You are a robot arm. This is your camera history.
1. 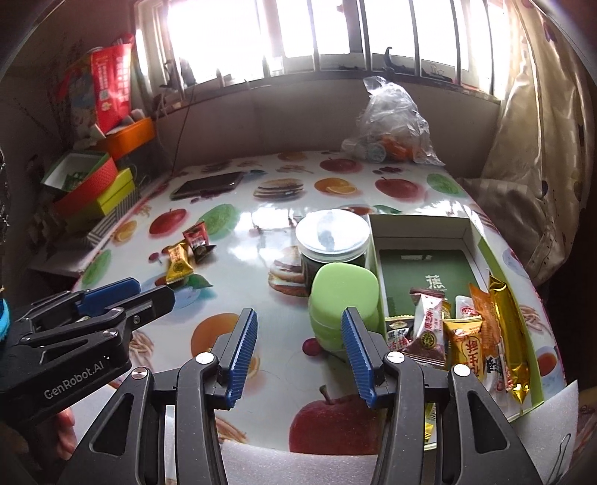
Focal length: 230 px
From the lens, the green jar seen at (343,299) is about 0.152 m away.
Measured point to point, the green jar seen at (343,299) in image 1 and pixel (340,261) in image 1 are 0.048 m apart.
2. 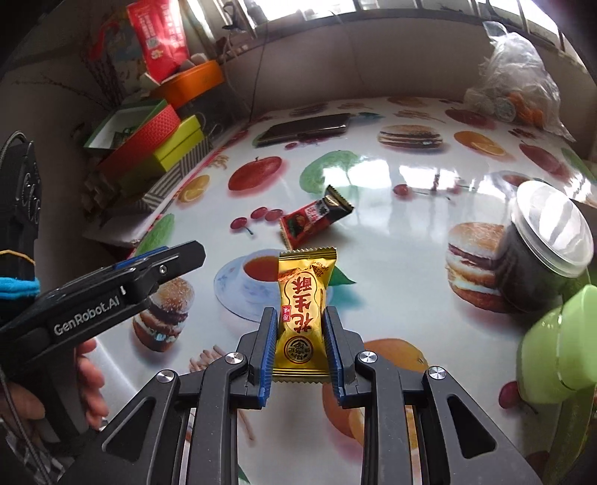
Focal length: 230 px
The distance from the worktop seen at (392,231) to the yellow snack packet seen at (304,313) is 0.107 m.
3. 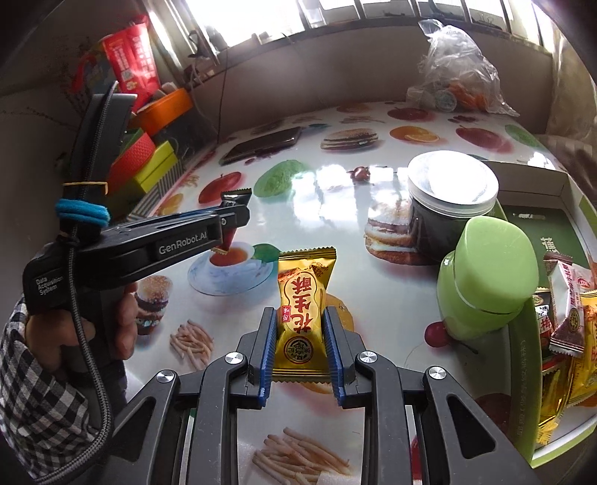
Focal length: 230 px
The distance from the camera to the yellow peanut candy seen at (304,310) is 0.115 m.
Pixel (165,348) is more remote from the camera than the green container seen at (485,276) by 0.112 m.
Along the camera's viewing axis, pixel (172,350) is 0.183 m out.
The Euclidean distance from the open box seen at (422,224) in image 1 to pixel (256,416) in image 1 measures 0.273 m.
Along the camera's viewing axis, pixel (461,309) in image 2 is 0.118 m out.
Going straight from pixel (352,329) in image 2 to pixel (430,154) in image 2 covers 0.224 m.
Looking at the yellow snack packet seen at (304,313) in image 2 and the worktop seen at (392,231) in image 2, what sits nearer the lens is the yellow snack packet.
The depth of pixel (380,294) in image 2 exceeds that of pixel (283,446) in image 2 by 0.044 m.
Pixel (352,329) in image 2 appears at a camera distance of 0.138 m.
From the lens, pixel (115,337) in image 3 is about 0.107 m away.
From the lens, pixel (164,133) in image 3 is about 0.480 m away.
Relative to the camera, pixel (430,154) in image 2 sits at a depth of 0.222 m.
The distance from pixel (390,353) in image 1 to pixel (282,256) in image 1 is 0.215 m.
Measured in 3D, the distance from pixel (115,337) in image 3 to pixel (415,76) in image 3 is 0.674 m.
